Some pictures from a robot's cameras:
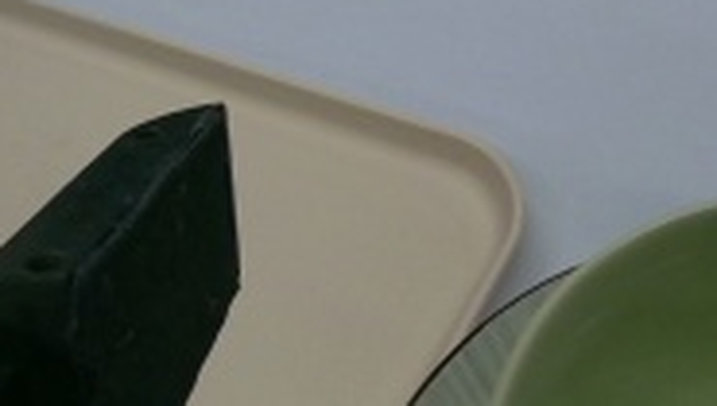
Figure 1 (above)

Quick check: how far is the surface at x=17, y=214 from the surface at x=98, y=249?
It comes to 22.5 centimeters.

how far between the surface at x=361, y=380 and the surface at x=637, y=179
My estimate is 10.2 centimeters.

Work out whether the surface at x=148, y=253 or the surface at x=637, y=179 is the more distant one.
The farther one is the surface at x=637, y=179.

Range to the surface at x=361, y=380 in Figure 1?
It's roughly 22.1 centimeters from the lens.

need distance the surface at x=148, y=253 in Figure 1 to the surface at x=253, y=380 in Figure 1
The distance is about 15.4 centimeters.

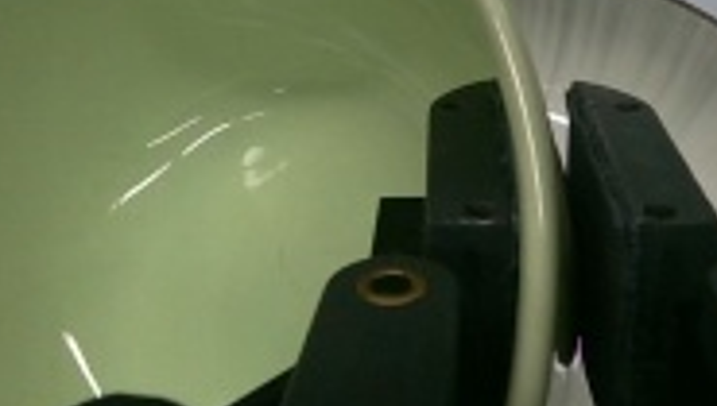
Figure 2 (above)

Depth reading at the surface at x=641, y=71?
Its depth is about 18.0 centimeters.

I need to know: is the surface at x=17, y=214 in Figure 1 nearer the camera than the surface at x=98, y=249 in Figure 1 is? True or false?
False.

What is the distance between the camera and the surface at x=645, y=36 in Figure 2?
I'd say 17.7 centimeters.

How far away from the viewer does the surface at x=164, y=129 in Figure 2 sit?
Approximately 14.0 centimeters.

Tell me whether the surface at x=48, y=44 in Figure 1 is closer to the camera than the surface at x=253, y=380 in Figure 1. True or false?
False.

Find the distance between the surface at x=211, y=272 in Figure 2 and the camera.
14.5 centimeters.

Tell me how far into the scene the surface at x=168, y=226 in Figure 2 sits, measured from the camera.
14.5 centimeters from the camera.

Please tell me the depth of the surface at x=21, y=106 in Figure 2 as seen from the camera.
The surface at x=21, y=106 in Figure 2 sits about 12.5 centimeters away.

